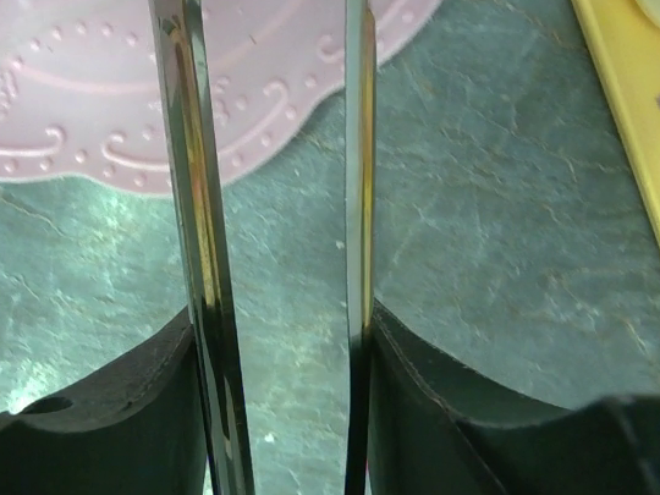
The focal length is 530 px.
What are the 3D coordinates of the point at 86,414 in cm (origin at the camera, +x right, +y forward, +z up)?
(-3.2, 6.7, -2.2)

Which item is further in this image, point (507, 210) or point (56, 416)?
point (507, 210)

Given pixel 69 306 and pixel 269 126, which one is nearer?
pixel 269 126

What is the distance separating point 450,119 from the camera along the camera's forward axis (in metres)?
0.201

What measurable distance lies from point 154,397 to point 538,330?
0.186 metres

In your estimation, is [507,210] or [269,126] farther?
[507,210]

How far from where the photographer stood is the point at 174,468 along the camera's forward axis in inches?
3.39

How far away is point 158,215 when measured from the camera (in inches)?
8.33

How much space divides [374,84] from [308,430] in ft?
0.496

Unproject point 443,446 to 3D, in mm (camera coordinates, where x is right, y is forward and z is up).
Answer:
(13, 62, -23)

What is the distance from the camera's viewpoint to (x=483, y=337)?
0.740 feet

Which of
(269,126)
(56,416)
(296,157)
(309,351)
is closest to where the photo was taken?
(56,416)

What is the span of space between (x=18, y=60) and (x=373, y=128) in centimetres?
13.7

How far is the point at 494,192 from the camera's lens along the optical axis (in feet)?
0.685

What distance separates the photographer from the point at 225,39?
189 mm

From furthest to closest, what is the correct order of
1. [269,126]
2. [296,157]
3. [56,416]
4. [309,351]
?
[309,351]
[296,157]
[269,126]
[56,416]

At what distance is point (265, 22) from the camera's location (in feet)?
0.614

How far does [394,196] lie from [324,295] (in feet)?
0.164

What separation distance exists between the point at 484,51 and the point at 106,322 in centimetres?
18.8

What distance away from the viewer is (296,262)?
0.217 meters

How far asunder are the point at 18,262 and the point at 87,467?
20.0 centimetres

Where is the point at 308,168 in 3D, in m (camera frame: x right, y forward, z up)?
(-0.009, 0.206, 0.031)

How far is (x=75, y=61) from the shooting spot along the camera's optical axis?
0.626 feet
